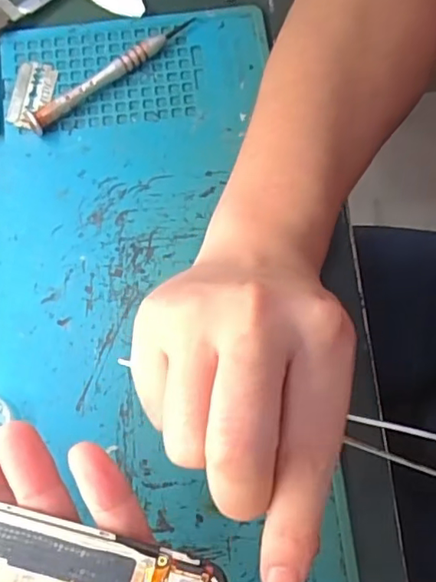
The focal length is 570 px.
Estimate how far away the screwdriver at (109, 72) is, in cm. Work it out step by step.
Edges: (22, 123), (192, 22)
Real size across the view ≈ 11.4 cm
Size in the image = sqrt((192 - 22)^2 + (123 - 22)^2) = 198 px
Distance from the camera = focal length * real size / size in the image = 570 * 11.4 / 198 = 32.8 cm
